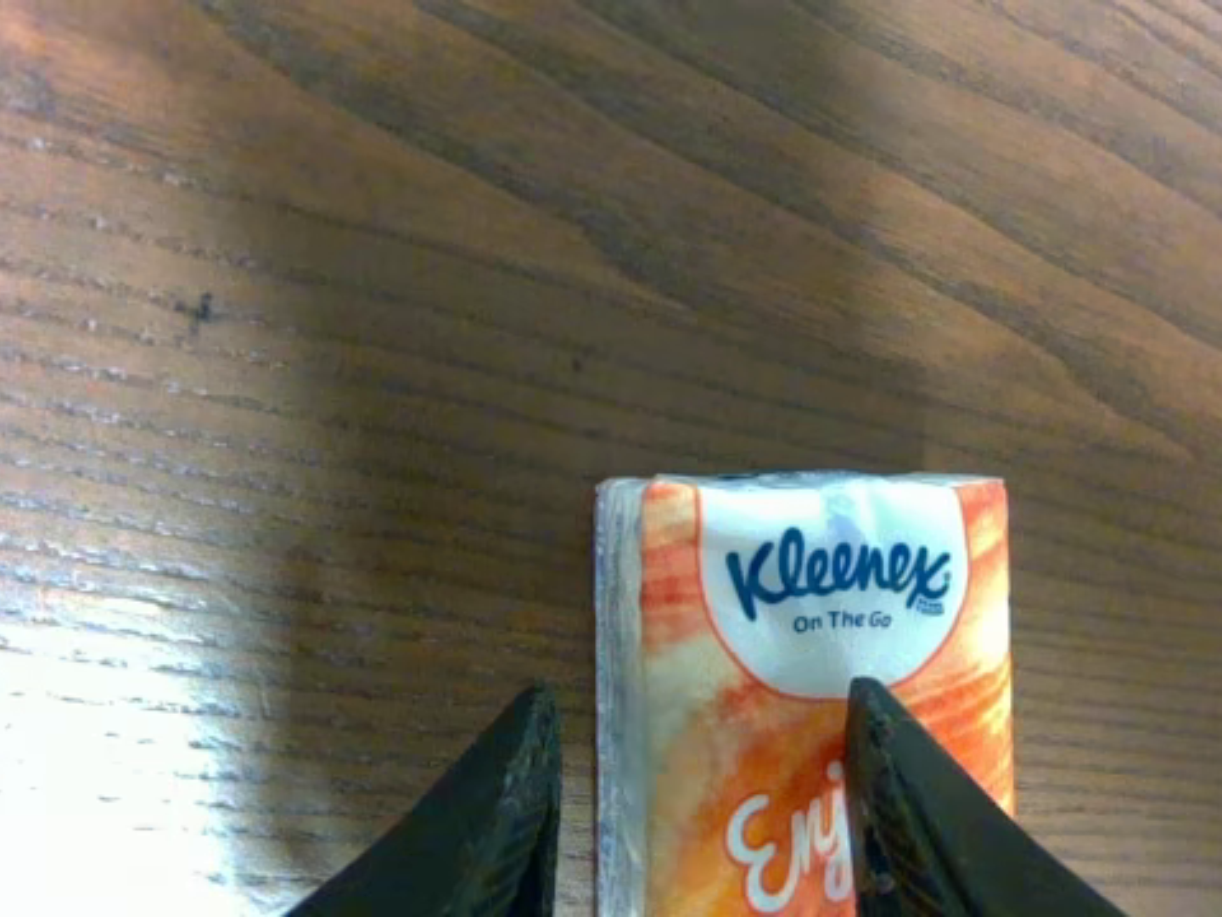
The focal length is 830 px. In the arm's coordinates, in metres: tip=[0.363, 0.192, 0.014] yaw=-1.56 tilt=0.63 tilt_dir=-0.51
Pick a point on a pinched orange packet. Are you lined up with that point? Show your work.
Pinched orange packet: pixel (790, 584)
Where the gripper would land if lowered vertically: (688, 758)
Error right in the image ≈ 0.009 m
Error up in the image ≈ 0.021 m
Image right, in the arm's axes = (cos(yaw), sin(yaw)) = (cos(-1.56), sin(-1.56)) = (0.011, -1.000)
Image up, in the arm's axes = (-sin(yaw), cos(yaw)) = (1.000, 0.011)
Move = error right * image right + error up * image up = 0.009 * (0.011, -1.000) + 0.021 * (1.000, 0.011) = (0.021, -0.009) m
Target = tip + move = (0.363, 0.192) + (0.021, -0.009) = (0.384, 0.183) m
Distance to move = sqrt(0.021^2 + (-0.009)^2) = 0.023 m
Lined up (within 0.02 m)? 0.023 >= 0.02, so no
